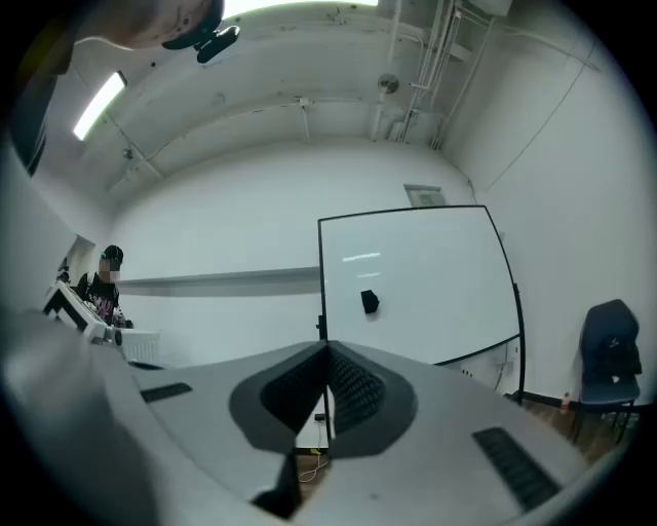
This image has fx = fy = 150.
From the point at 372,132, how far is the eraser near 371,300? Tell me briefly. It comes to 6.5 ft.
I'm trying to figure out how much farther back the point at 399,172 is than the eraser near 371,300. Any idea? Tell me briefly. Something like 2.2 ft.
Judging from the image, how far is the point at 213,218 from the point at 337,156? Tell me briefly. About 4.5 ft apart.
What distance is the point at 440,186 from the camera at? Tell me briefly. Looks like 4.4 ft.
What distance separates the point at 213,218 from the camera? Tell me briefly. About 3.9 ft from the camera.
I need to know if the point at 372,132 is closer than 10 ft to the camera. Yep
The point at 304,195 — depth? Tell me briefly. Roughly 4.1 ft from the viewpoint.
